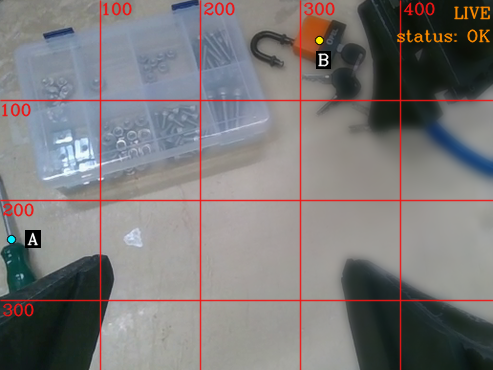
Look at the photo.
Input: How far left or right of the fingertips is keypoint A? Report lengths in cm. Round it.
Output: left: 20 cm
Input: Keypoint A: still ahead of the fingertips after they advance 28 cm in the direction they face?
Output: no
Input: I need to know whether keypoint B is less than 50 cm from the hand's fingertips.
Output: yes
